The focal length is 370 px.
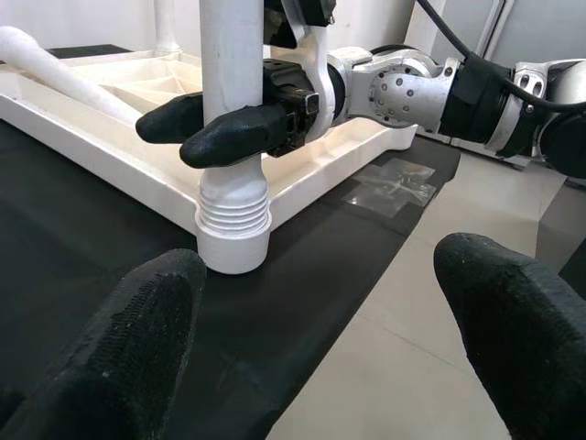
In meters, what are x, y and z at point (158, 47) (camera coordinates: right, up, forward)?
(-0.233, 0.291, 0.629)

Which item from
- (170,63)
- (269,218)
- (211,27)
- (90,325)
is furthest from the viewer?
(170,63)

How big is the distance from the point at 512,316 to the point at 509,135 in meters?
0.246

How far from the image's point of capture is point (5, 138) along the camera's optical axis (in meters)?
0.417

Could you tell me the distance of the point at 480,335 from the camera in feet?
0.262

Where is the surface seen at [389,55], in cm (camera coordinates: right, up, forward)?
(7.7, 13.6, 30.8)

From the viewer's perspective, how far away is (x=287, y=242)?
0.323m

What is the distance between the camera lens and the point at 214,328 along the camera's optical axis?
23.6cm

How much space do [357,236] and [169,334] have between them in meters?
0.282

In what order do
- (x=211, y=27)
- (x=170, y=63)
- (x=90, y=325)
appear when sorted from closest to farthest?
(x=90, y=325), (x=211, y=27), (x=170, y=63)

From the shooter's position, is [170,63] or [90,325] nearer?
[90,325]

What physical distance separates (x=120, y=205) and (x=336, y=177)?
0.219m

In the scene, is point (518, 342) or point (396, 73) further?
point (396, 73)

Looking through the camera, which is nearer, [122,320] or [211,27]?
[122,320]

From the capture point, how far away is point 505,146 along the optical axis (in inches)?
10.92

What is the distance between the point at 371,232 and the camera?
1.154ft

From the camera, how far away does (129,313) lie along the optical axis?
0.218 feet

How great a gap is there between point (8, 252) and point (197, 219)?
0.451 feet

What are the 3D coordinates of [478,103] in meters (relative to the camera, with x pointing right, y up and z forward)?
(0.132, 0.084, 0.269)

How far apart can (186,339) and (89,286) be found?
0.205m

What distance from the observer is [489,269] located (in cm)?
7.9

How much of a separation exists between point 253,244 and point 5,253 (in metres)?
0.177

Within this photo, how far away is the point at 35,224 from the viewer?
0.300 m
